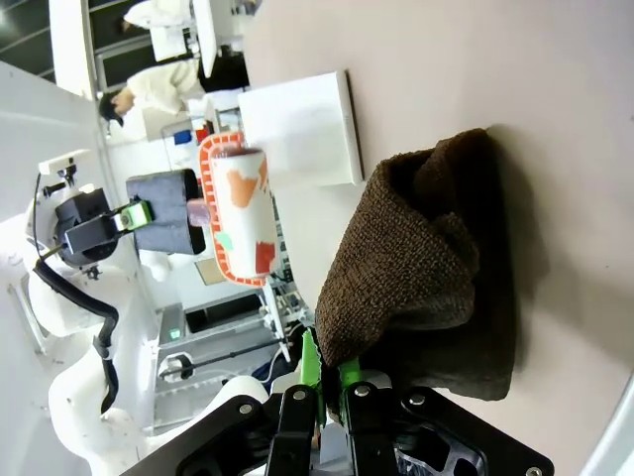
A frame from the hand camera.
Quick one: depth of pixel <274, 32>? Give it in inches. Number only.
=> 18.2
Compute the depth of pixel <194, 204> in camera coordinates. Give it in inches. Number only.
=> 12.8
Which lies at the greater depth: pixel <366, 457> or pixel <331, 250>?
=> pixel <331, 250>
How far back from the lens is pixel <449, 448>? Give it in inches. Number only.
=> 3.1
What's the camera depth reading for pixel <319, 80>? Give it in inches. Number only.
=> 12.3
